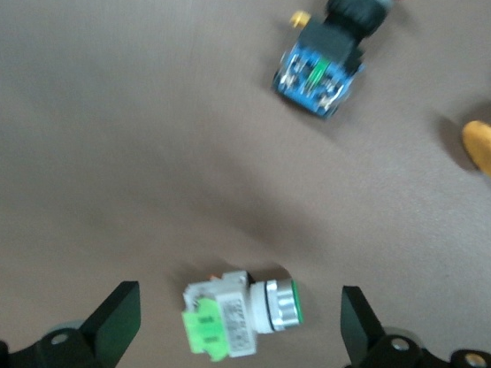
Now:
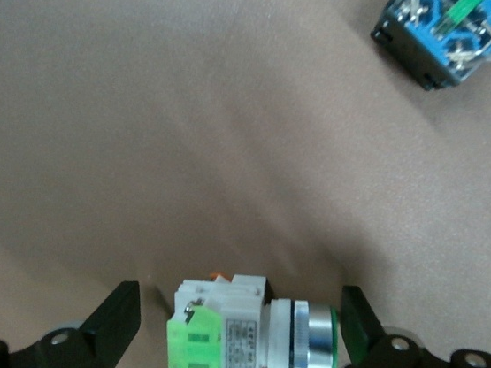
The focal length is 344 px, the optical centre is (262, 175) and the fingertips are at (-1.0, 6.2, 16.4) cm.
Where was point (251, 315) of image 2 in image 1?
[237, 296]
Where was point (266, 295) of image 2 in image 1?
[248, 282]
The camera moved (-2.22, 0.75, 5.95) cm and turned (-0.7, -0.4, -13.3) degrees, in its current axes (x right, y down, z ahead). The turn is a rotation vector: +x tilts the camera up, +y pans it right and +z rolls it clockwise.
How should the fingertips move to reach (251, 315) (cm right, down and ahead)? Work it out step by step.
In image 1: (237, 296)
Lens distortion: small
With the camera's turn undone = (237, 296) rotated by (0.7, 0.4, 13.3) degrees = (213, 283)
Disparity in x = 213 − 251 = -38 px
Pixels from centre = 213 − 262 = -49 px
Depth = (focal length × move right − pixels from centre × move ahead) ÷ disparity = (344 × (-2.22) − (-49) × 5.95) ÷ (-38) = (-763.68 − (-291.55)) ÷ (-38) = -472.13 ÷ (-38) = 12.4 cm
Right of the camera = (x − centre x) × depth ÷ focal length = (251 − 262) × 12.4 ÷ 344 = -0.4 cm
Down from the camera = (y − centre y) × depth ÷ focal length = (315 − 175) × 12.4 ÷ 344 = 5.0 cm
Offset = (right, down, depth) − fingertips = (-0.4, 5.0, 12.4) − (-1.0, 6.2, 16.4) = (0.6, -1.2, -4.0) cm
Between the fingers? maybe
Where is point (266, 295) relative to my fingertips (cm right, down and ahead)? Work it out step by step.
In image 1: (248, 282)
Lens distortion: small
With the camera's turn undone = (248, 282) rotated by (0.7, 0.4, 13.3) degrees = (227, 272)
Disparity in x = 227 − 266 = -39 px
Pixels from centre = 227 − 262 = -35 px
Depth = (focal length × move right − pixels from centre × move ahead) ÷ disparity = (344 × (-2.22) − (-35) × 5.95) ÷ (-39) = (-763.68 − (-208.25)) ÷ (-39) = -555.43 ÷ (-39) = 14.2 cm
Right of the camera = (x − centre x) × depth ÷ focal length = (266 − 262) × 14.2 ÷ 344 = 0.2 cm
Down from the camera = (y − centre y) × depth ÷ focal length = (295 − 175) × 14.2 ÷ 344 = 5.0 cm
Offset = (right, down, depth) − fingertips = (0.2, 5.0, 14.2) − (-1.0, 6.2, 16.4) = (1.2, -1.2, -2.2) cm
Between the fingers? maybe
